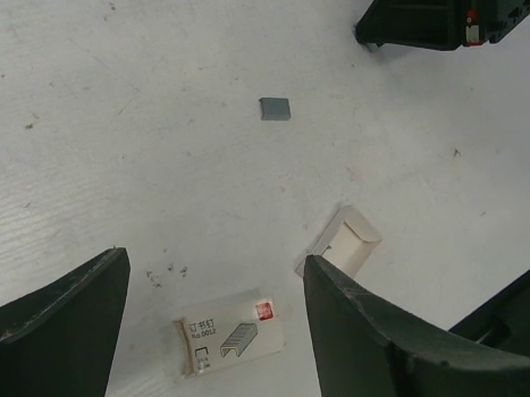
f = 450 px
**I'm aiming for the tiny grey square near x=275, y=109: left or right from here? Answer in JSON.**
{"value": "right"}

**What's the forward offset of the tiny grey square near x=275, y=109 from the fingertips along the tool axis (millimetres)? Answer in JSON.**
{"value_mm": 142}

